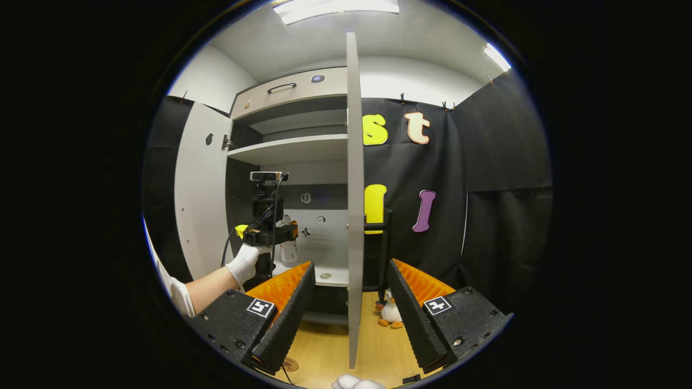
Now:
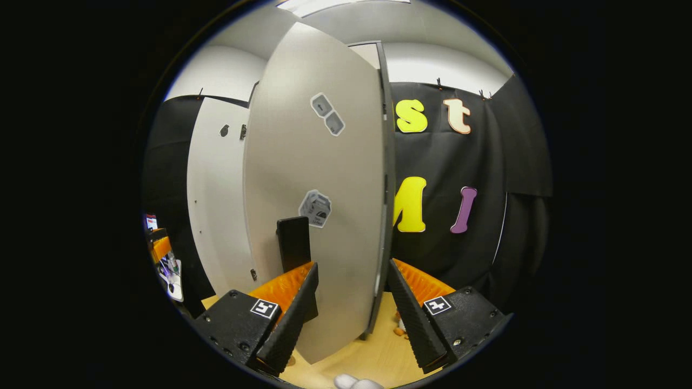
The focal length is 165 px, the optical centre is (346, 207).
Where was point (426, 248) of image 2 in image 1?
[392, 246]
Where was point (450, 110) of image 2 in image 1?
[410, 123]
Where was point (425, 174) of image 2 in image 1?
[385, 182]
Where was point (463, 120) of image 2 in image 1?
[422, 132]
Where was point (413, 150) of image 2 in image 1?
[374, 160]
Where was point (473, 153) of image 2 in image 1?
[431, 161]
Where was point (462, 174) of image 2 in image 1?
[420, 180]
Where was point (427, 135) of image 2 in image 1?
[387, 146]
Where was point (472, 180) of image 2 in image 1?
[431, 184]
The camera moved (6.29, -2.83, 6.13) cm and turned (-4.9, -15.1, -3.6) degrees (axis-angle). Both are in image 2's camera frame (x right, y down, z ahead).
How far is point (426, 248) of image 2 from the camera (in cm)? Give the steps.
Match in image 1: (392, 246)
Lens distortion: too large to triangulate
Depth by eye: about 80.5 cm
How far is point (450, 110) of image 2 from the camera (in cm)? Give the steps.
Match in image 1: (410, 123)
Lens distortion: too large to triangulate
Depth by eye: about 59.3 cm
